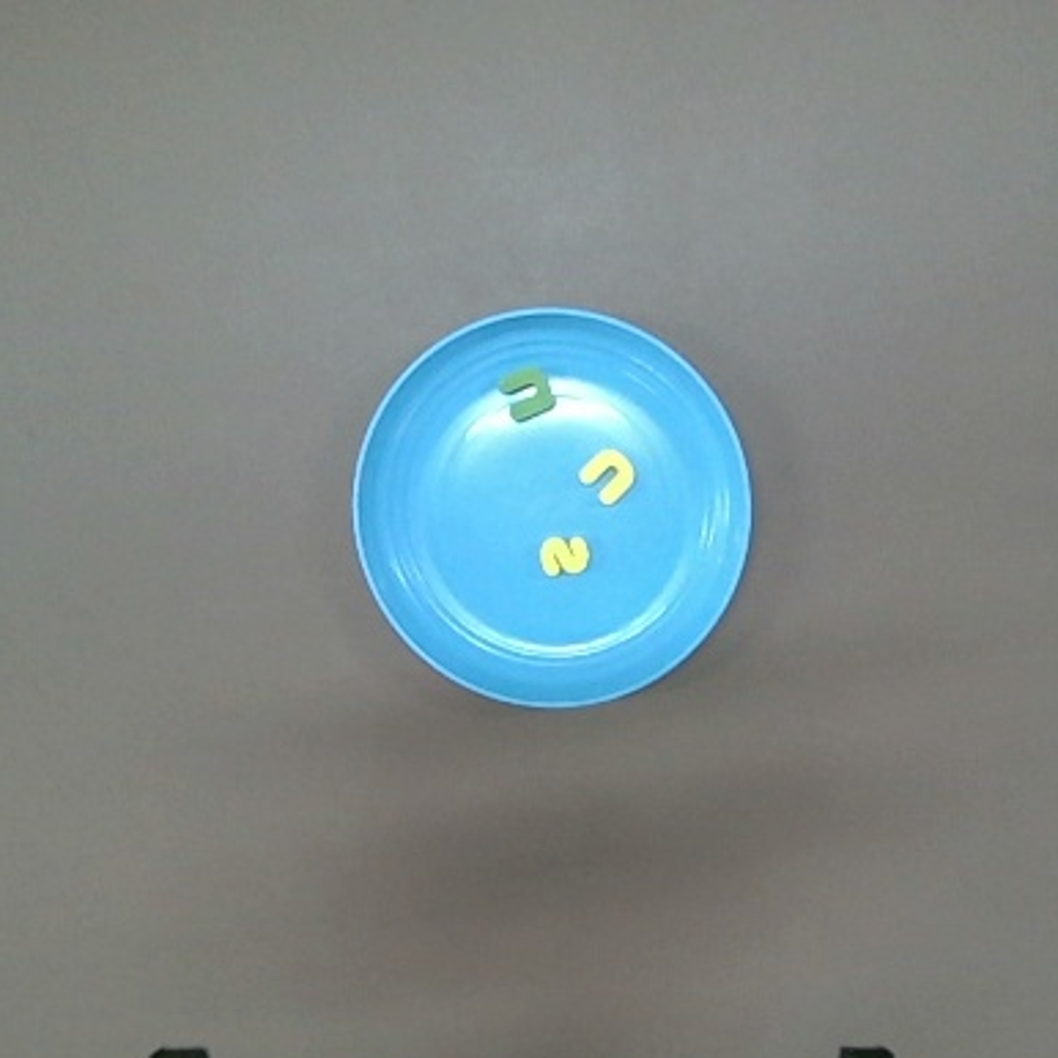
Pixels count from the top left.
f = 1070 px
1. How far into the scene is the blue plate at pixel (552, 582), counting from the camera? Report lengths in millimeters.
552 millimeters or so.
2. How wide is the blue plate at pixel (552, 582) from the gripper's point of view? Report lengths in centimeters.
roughly 20 centimeters
